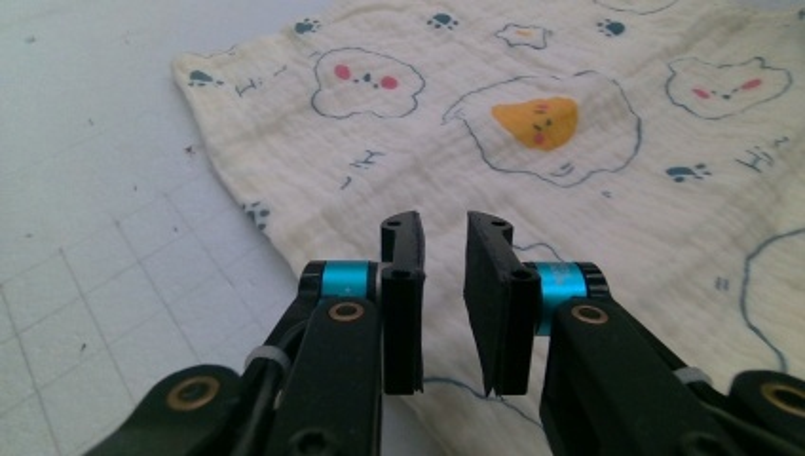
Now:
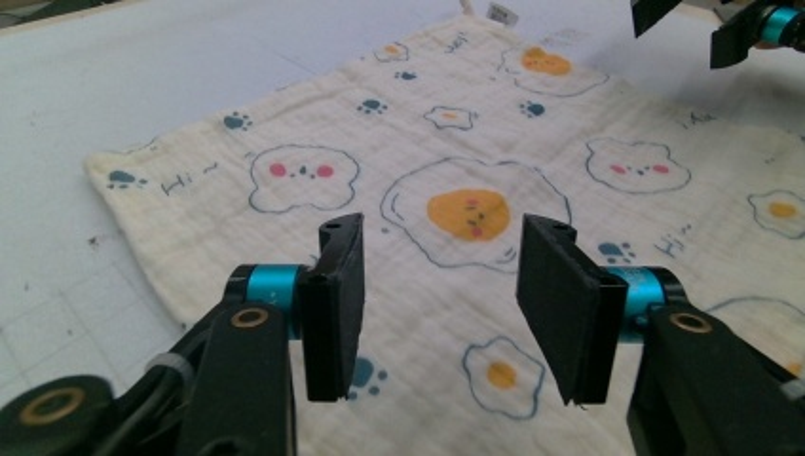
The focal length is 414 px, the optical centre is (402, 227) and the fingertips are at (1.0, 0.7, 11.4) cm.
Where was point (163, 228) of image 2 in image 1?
[230, 122]
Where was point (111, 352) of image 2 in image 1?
[213, 249]
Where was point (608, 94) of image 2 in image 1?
[700, 3]
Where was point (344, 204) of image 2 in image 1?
[406, 113]
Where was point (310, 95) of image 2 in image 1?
[380, 3]
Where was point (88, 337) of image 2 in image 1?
[192, 234]
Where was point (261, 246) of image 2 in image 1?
[319, 145]
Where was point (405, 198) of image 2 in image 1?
[469, 112]
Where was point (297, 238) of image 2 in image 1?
[354, 141]
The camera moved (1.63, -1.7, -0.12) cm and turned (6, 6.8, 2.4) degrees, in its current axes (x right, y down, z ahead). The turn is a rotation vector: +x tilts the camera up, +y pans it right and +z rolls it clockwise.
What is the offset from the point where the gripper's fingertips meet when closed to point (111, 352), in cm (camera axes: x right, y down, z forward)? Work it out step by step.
Same point in image 1: (213, 249)
Lens distortion: small
Without the rotation = (213, 249) rotated by (-6, -6.8, -2.4) degrees = (149, 305)
Parallax in y = 305 - 352 = -47 px
Pixels from centre = 305 - 227 = 78 px
Depth = (focal length * move down - pixels from centre * move ahead) / parallax = (414 * (-1.7) - 78 * (-0.12)) / (-47) = (-703.8 - (-9.36)) / (-47) = -694.44 / (-47) = 14.8 cm
Right of the camera ≈ -10.6 cm
Down from the camera ≈ 4.5 cm
Offset = (right, down, depth) - fingertips = (-10.6, 4.5, 14.8) - (1.0, 0.7, 11.4) = (-11.6, 3.8, 3.4) cm
Between the fingers? no
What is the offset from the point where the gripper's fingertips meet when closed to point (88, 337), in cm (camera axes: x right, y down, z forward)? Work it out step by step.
Same point in image 1: (192, 234)
Lens distortion: small
Without the rotation = (192, 234) rotated by (-6, -6.8, -2.4) degrees = (125, 290)
Parallax in y = 290 - 337 = -47 px
Pixels from centre = 290 - 227 = 63 px
Depth = (focal length * move down - pixels from centre * move ahead) / parallax = (414 * (-1.7) - 63 * (-0.12)) / (-47) = (-703.8 - (-7.56)) / (-47) = -696.24 / (-47) = 14.8 cm
Right of the camera ≈ -11.4 cm
Down from the camera ≈ 4.0 cm
Offset = (right, down, depth) - fingertips = (-11.4, 4.0, 14.8) - (1.0, 0.7, 11.4) = (-12.4, 3.3, 3.4) cm
Between the fingers? no
